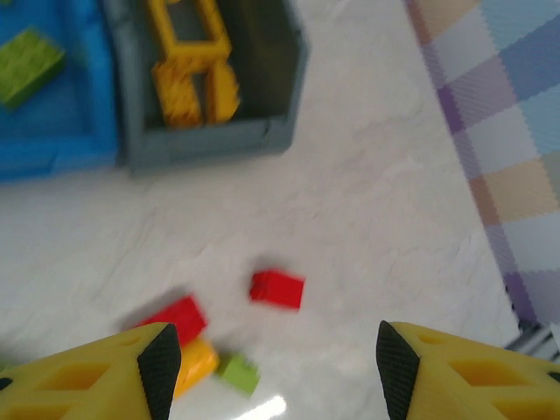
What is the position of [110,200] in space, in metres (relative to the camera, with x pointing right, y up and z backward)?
(-0.141, 0.009, -0.294)

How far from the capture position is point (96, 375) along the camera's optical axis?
6.8 centimetres

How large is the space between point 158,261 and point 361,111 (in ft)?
1.083

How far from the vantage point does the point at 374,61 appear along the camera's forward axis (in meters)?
0.508

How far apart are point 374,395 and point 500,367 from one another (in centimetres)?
35.3

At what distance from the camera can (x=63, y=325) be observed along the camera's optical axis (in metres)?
0.258

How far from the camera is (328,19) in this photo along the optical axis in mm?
482

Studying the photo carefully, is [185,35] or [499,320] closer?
[185,35]

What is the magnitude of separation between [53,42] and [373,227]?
381mm

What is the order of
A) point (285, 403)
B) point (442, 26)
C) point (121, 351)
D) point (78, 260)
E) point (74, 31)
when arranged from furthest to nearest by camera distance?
point (442, 26) → point (285, 403) → point (78, 260) → point (74, 31) → point (121, 351)

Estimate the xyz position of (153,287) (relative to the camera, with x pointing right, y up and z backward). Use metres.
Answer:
(-0.104, -0.065, -0.294)

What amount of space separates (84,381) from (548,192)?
0.644 metres

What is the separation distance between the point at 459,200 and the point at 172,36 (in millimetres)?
455

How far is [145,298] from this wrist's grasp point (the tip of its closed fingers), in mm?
228

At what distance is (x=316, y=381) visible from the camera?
0.342m

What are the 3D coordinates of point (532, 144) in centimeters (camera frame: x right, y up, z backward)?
(39.7, 10.2, -52.4)

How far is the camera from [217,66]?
0.335 meters

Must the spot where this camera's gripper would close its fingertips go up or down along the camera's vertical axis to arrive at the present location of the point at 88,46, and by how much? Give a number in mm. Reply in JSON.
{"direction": "up", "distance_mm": 134}

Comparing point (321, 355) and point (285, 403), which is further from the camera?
point (321, 355)

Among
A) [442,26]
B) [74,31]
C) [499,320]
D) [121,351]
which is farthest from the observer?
[442,26]

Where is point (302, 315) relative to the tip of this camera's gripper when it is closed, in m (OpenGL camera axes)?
(0.027, -0.072, -0.260)

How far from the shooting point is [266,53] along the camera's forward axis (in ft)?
1.036

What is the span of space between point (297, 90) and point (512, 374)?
27.4 centimetres

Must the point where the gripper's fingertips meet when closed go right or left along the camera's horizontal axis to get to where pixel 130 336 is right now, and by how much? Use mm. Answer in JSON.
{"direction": "left", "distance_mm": 35}

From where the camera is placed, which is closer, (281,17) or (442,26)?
(281,17)

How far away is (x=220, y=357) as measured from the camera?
0.304m

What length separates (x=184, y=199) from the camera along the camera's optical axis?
324mm
